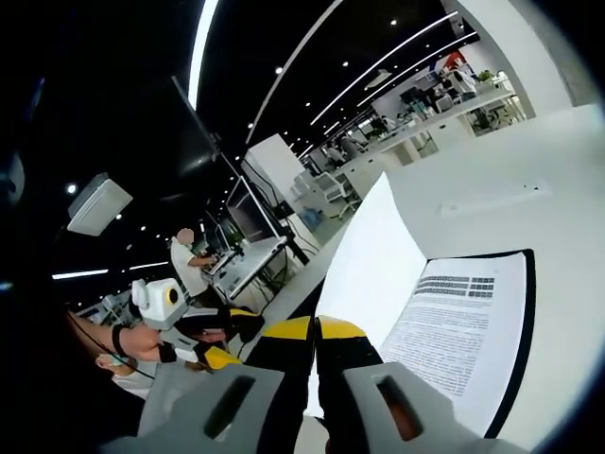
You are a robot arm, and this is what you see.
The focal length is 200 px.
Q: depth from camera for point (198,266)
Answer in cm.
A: Approx. 202.2cm
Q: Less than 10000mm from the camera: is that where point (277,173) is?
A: Yes
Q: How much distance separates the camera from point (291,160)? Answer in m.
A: Approx. 4.719m
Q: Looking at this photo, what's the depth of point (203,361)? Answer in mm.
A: Approx. 200mm
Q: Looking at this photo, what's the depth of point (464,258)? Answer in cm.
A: Approx. 24.2cm
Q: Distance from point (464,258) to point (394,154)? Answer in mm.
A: Approx. 2813mm
